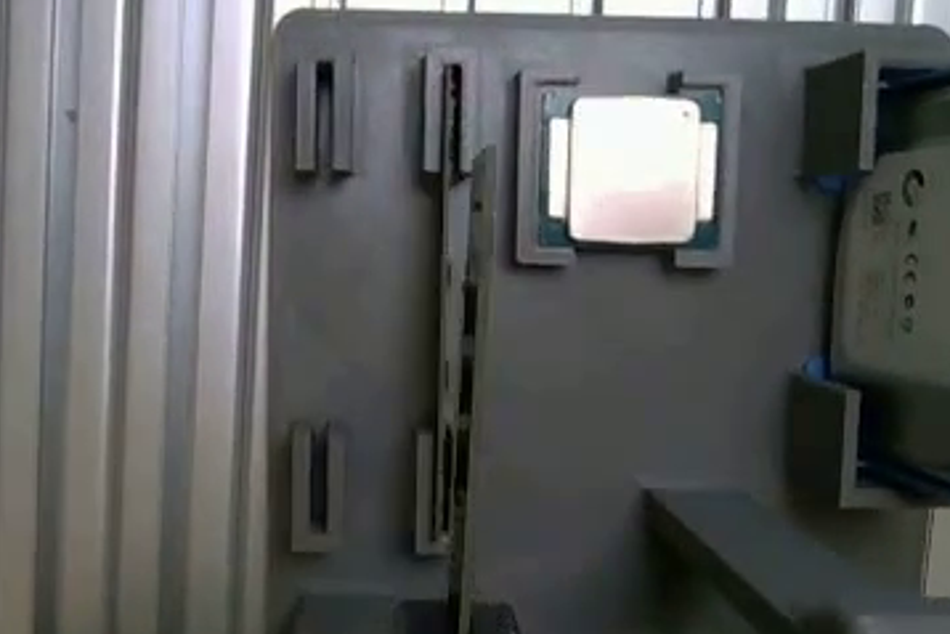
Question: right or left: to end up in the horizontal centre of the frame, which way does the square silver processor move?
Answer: left

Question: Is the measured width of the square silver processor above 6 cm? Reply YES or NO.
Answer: NO

